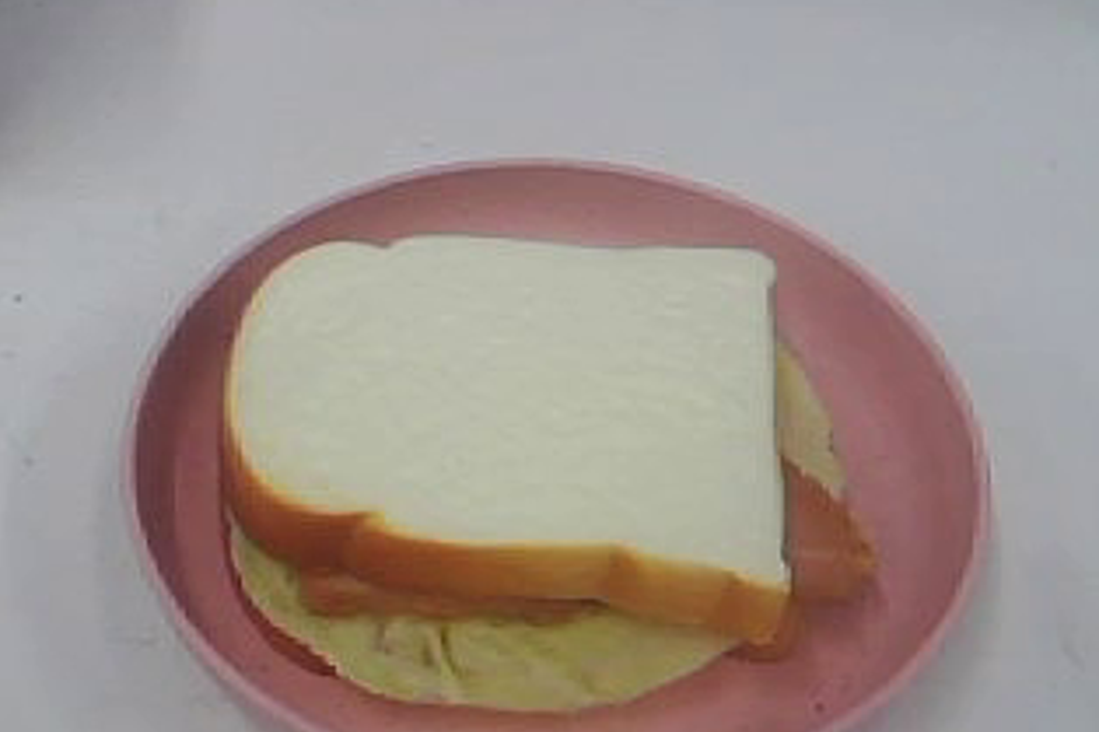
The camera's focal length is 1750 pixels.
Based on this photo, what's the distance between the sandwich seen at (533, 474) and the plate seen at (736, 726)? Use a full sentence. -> The Euclidean distance from the sandwich seen at (533, 474) to the plate seen at (736, 726) measures 7.7 centimetres.
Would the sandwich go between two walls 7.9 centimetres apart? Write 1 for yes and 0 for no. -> 0
